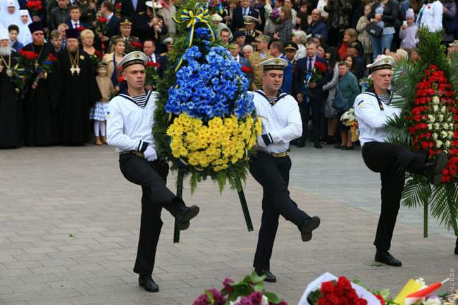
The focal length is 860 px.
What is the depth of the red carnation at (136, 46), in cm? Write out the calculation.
Edge pixels: (131, 42), (142, 48)
Actual size ≈ 24.2 cm
Size in the image = √((142 - 131)² + (48 - 42)²) = 13 px
Distance from the camera = focal length · actual size / size in the image = 860 · 24.2 / 13 = 1600.9 cm
